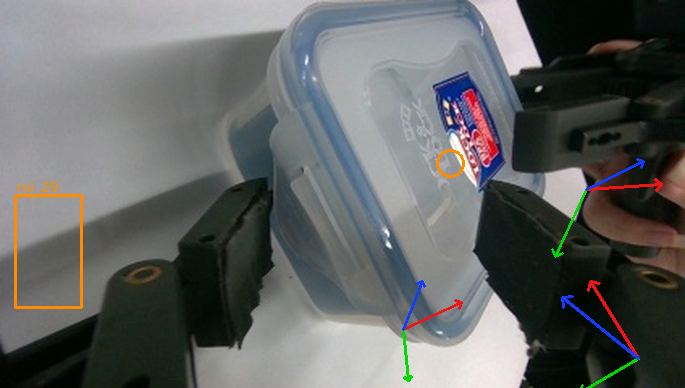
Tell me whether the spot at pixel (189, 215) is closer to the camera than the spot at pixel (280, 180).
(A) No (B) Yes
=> A
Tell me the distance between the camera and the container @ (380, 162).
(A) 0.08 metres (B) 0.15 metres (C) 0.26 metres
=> A
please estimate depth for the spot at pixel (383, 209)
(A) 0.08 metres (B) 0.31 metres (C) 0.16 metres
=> A
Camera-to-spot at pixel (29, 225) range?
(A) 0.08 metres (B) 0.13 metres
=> A
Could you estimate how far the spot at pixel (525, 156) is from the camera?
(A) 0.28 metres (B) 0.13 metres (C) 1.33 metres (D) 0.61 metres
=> B
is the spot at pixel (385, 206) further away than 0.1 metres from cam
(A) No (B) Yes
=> A
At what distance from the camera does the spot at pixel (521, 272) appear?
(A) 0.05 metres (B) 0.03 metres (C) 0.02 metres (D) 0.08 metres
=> D
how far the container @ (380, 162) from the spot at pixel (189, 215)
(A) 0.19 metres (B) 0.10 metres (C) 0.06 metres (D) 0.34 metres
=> C
